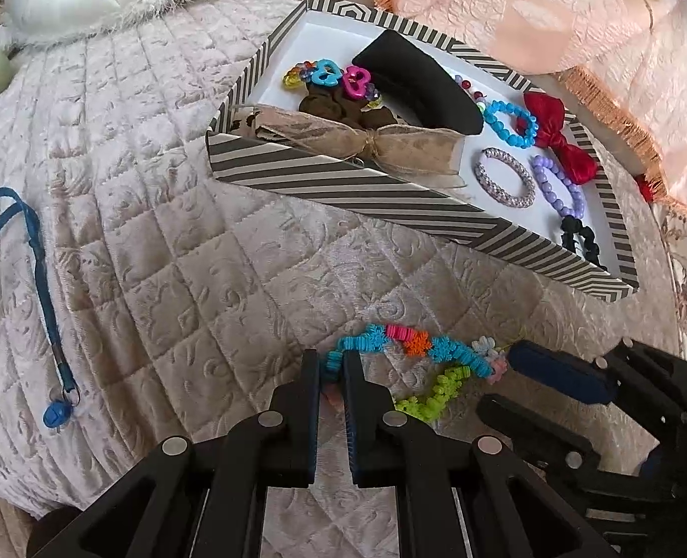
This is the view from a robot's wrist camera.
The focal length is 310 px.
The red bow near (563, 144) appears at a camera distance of 22.9cm.
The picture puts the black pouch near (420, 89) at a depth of 17.2cm.
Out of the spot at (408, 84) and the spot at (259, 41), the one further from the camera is the spot at (259, 41).
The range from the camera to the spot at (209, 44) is 19.4cm.
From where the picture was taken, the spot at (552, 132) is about 23.5cm away.
